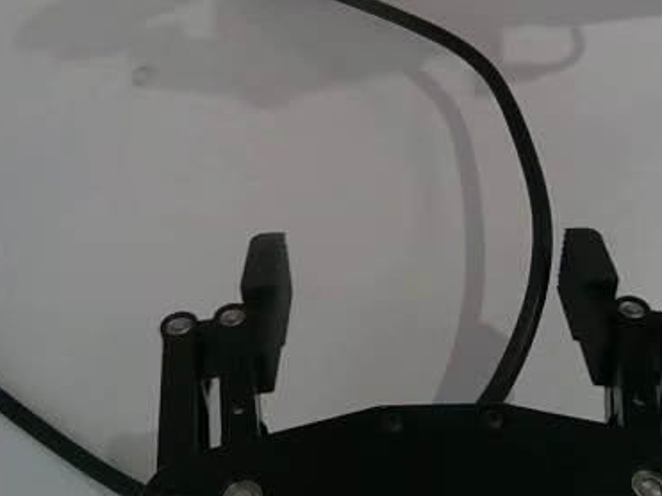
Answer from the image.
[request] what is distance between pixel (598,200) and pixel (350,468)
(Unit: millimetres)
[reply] 166 millimeters
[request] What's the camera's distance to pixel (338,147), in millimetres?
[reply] 263 millimeters
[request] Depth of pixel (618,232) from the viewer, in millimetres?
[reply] 234 millimeters
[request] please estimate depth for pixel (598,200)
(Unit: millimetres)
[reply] 239 millimeters
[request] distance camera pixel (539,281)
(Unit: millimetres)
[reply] 232 millimeters
